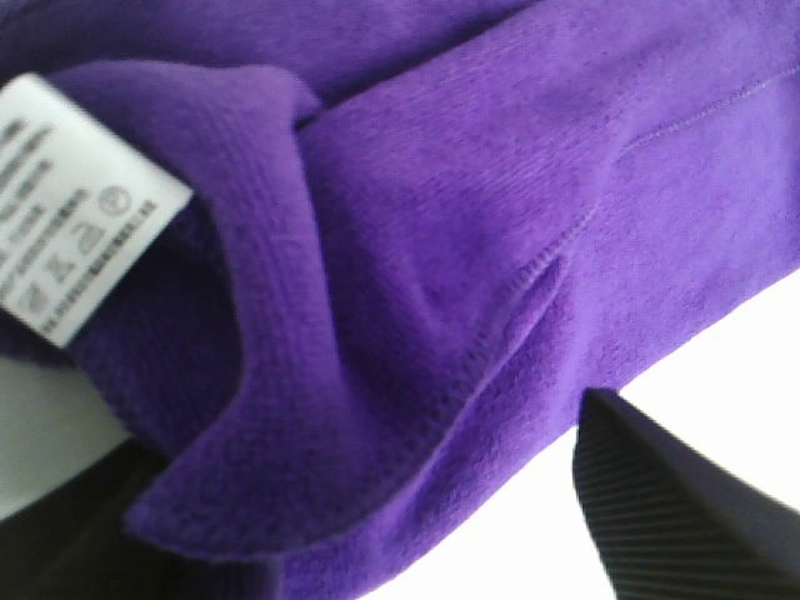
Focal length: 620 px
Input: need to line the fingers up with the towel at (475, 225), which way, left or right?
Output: right
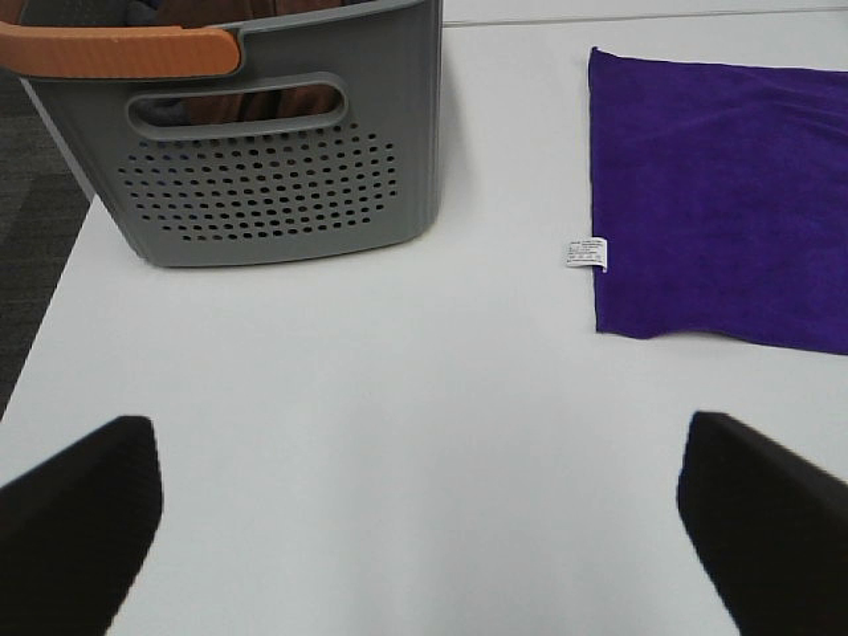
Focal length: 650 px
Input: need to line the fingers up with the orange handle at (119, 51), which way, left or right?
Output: left
